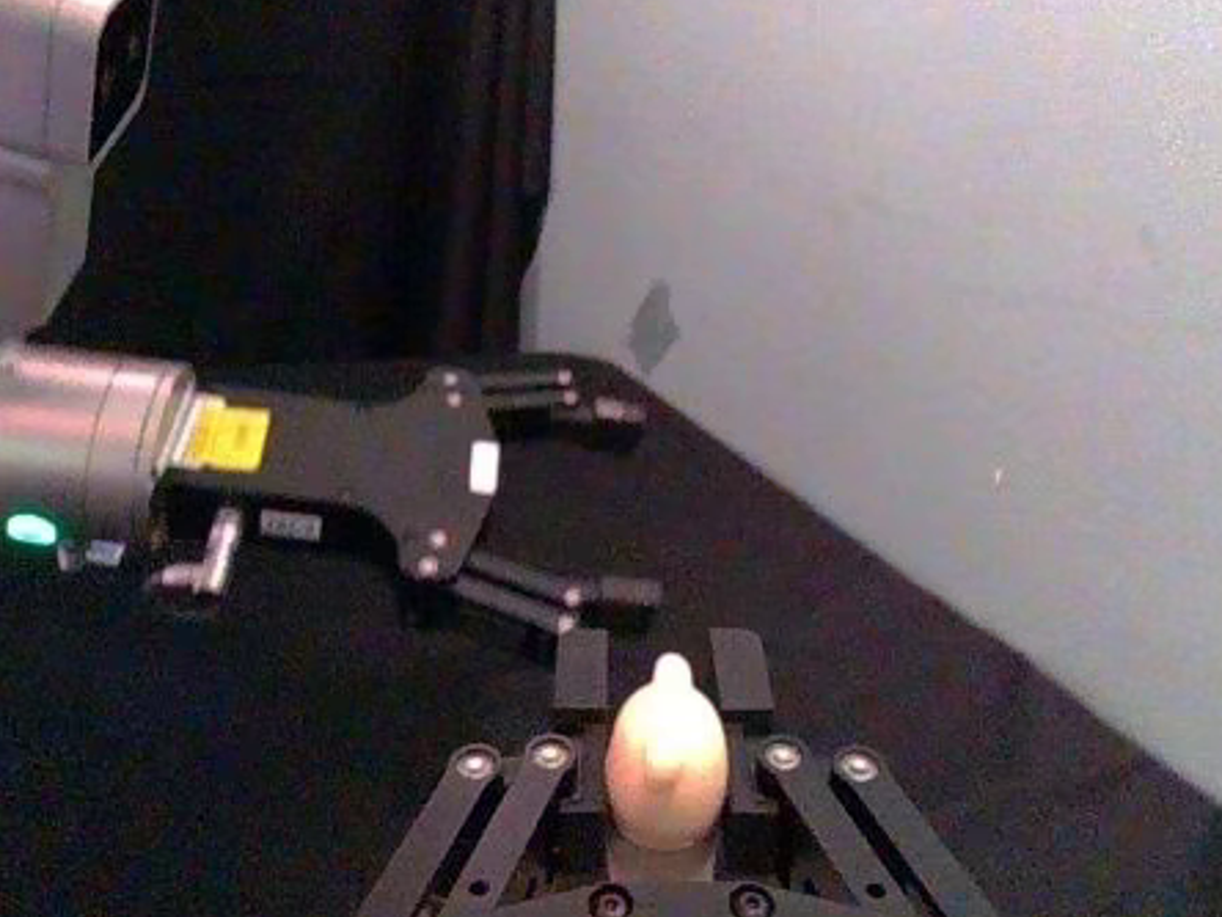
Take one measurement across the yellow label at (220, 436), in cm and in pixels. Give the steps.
Actual size ~ 2.2 cm
Opposite edges: (191, 430), (264, 446)
Size in pixels = sqrt((264 - 191)**2 + (446 - 430)**2) = 75 px
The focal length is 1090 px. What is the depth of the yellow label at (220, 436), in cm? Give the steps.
Distance = focal length * actual size / size in pixels = 1090 * 2.2 / 75 = 32.0 cm
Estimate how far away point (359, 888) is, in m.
0.340
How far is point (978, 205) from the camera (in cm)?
52.7
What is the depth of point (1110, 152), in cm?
45.9
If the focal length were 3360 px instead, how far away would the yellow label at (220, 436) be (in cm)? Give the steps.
Distance = focal length * actual size / size in pixels = 3360 * 2.2 / 75 = 98.6 cm
